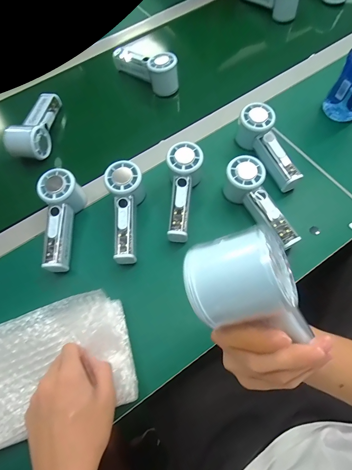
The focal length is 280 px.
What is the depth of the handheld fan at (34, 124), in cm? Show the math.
Opposite edges: (44, 93), (28, 158)
Real size ≈ 12.5 cm
Apparent size = √((44 - 28)² + (158 - 93)²) = 67 px
Distance = focal length × real size / apparent size = 280 × 12.5 / 67 = 52.2 cm
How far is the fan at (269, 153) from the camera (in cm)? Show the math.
Opposite edges: (245, 106), (285, 192)
Real size ≈ 16.0 cm
Apparent size = √((285 - 245)² + (192 - 106)²) = 95 px
Distance = focal length × real size / apparent size = 280 × 16.0 / 95 = 47.2 cm
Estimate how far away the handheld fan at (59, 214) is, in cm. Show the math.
Opposite edges: (59, 168), (66, 272)
Real size ≈ 16.5 cm
Apparent size = √((66 - 59)² + (272 - 168)²) = 104 px
Distance = focal length × real size / apparent size = 280 × 16.5 / 104 = 44.4 cm
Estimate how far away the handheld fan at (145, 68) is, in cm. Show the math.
Opposite edges: (115, 67), (178, 76)
Real size ≈ 13.0 cm
Apparent size = √((178 - 115)² + (76 - 67)²) = 64 px
Distance = focal length × real size / apparent size = 280 × 13.0 / 64 = 56.9 cm
